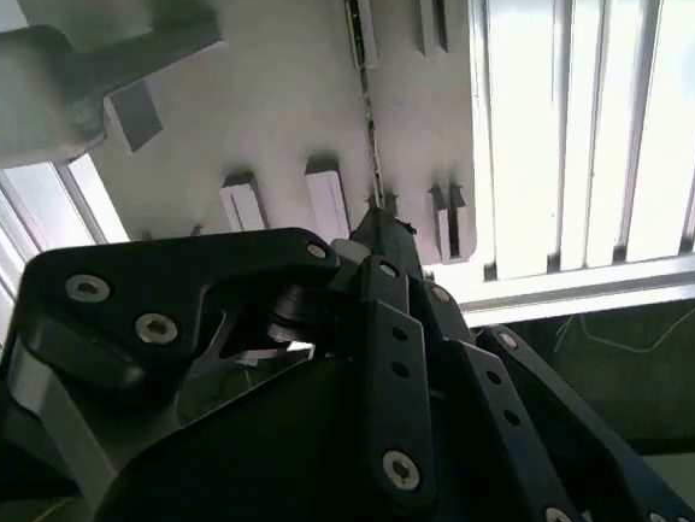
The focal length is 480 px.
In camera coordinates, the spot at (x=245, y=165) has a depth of 26 cm.
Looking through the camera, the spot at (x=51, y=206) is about 29 cm away.
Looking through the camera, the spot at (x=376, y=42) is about 23 cm away.
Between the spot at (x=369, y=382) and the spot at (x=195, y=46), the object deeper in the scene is the spot at (x=195, y=46).
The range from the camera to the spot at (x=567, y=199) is 28 cm.
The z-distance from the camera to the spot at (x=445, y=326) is 11 cm.
